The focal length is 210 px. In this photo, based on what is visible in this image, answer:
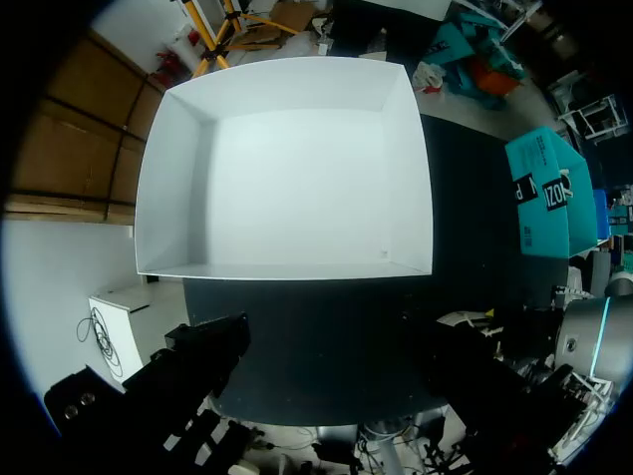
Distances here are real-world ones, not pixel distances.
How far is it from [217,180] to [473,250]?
1.685 ft

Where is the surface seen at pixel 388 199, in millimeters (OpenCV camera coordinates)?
(122, -67, 342)

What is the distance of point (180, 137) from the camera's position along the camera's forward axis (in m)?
0.29

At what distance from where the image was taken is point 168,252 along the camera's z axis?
28.9cm

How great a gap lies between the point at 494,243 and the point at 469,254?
8.8 centimetres

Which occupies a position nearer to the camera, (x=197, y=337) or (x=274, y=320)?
(x=197, y=337)

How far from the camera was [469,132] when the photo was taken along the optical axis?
13.49 inches

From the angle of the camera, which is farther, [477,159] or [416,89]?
[416,89]

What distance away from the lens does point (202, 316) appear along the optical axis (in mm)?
346

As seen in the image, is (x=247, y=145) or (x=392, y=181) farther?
(x=247, y=145)

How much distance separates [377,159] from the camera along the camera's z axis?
344 mm

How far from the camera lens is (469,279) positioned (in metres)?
0.34

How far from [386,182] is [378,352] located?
1.022 ft

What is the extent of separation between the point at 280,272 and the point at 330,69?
30.4 centimetres

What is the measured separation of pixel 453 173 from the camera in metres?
0.34

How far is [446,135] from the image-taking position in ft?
1.13

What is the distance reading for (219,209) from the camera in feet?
1.14

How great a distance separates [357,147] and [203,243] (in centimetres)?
32.7

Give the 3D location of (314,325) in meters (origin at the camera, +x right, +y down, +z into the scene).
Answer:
(-0.004, 0.152, 0.341)

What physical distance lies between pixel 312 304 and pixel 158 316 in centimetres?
84.1

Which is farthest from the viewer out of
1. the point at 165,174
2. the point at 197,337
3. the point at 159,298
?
the point at 159,298

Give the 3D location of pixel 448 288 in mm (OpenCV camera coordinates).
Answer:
(251, 97, 337)

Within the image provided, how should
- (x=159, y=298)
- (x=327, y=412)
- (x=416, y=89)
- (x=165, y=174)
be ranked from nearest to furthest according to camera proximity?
(x=165, y=174) < (x=327, y=412) < (x=159, y=298) < (x=416, y=89)
